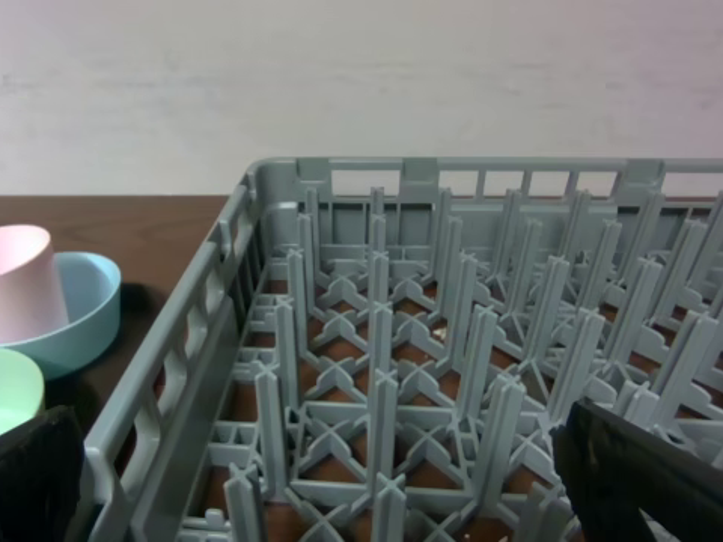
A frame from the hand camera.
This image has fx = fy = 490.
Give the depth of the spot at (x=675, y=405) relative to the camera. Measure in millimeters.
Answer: 290
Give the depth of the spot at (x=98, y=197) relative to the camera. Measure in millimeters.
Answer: 607
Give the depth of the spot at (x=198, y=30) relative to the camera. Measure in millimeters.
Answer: 519
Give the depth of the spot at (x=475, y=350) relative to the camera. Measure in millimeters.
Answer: 273
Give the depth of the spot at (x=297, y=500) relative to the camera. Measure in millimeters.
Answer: 243
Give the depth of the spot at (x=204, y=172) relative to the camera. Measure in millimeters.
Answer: 599
